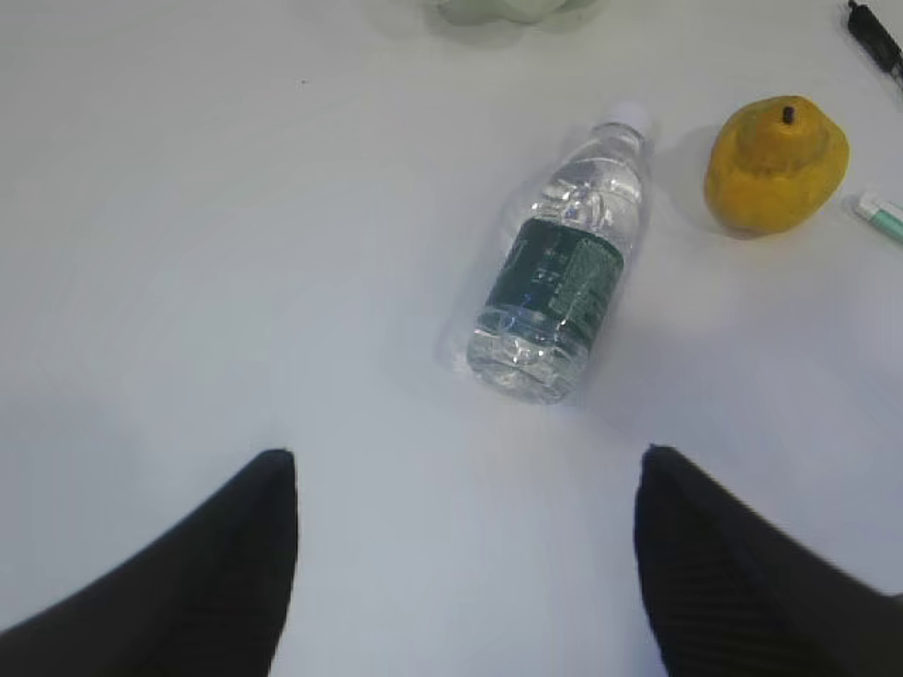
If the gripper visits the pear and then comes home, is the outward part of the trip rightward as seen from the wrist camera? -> yes
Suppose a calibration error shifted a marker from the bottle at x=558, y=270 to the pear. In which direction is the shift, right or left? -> right
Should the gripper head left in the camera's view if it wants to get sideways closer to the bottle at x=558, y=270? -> no
